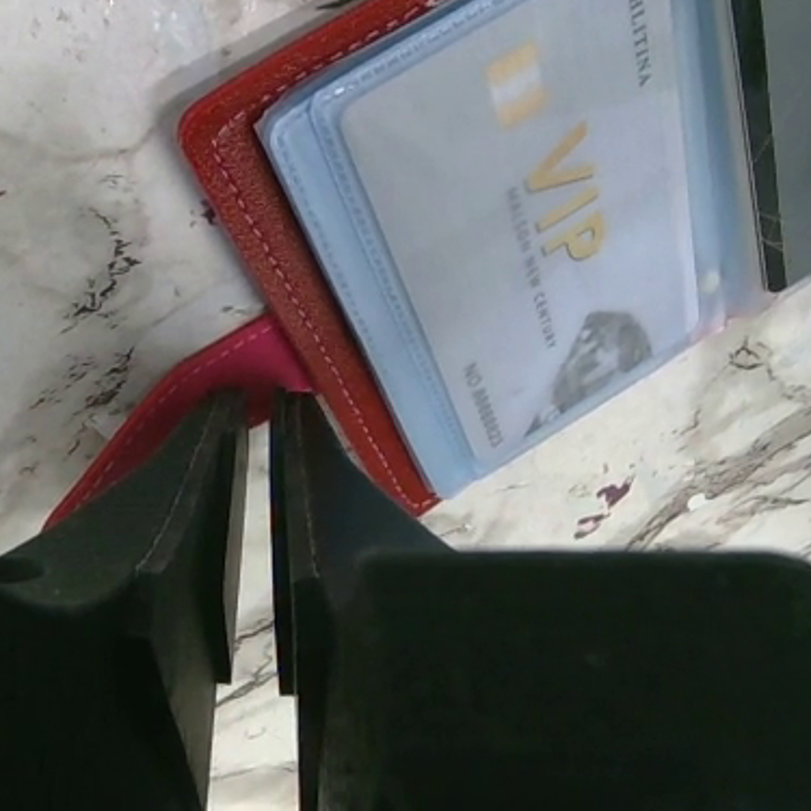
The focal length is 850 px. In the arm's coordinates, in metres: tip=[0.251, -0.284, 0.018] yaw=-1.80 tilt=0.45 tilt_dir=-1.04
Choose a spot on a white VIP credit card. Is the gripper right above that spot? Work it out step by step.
White VIP credit card: pixel (517, 156)
Going straight down, the gripper lands at: (257, 406)
Error right in the picture ~ 0.040 m
Error up in the picture ~ 0.045 m
Picture right, in the arm's axes = (cos(yaw), sin(yaw)) = (cos(-1.80), sin(-1.80)) = (-0.227, -0.974)
Picture up, in the arm's axes = (-sin(yaw), cos(yaw)) = (0.974, -0.227)
Move = error right * picture right + error up * picture up = 0.040 * (-0.227, -0.974) + 0.045 * (0.974, -0.227) = (0.035, -0.049) m
Goal = tip + move = (0.251, -0.284) + (0.035, -0.049) = (0.286, -0.333) m
Distance to move = sqrt(0.035**2 + (-0.049)**2) = 0.060 m
Lined up (within 0.02 m)? 0.060 >= 0.02, so no
